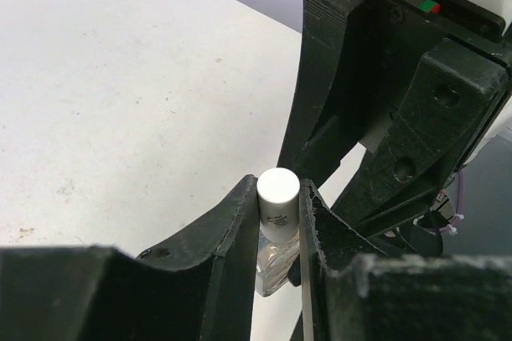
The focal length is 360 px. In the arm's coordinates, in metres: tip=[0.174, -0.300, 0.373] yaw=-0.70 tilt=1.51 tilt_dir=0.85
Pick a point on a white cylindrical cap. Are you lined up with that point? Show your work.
White cylindrical cap: pixel (277, 182)
Going straight down, the gripper lands at: (206, 326)
Gap right in the image ≈ -0.005 m, ignoring height (the point only appears right of the landing spot because of the viewpoint)
Gap up in the image ≈ -0.010 m, ignoring height (the point only appears above the landing spot because of the viewpoint)
Image right, in the arm's axes = (cos(yaw), sin(yaw)) = (cos(-0.70), sin(-0.70)) = (0.765, -0.644)
Image up, in the arm's axes = (-sin(yaw), cos(yaw)) = (0.644, 0.765)
Move = gap right × image right + gap up × image up = -0.005 × (0.765, -0.644) + (-0.010) × (0.644, 0.765) = (-0.010, -0.004) m
Target = tip + move = (0.174, -0.300) + (-0.010, -0.004) = (0.164, -0.304) m
Length of the move = √((-0.010)² + (-0.004)²) = 0.011 m
Lined up (within 0.02 m)? 0.011 < 0.02, so yes
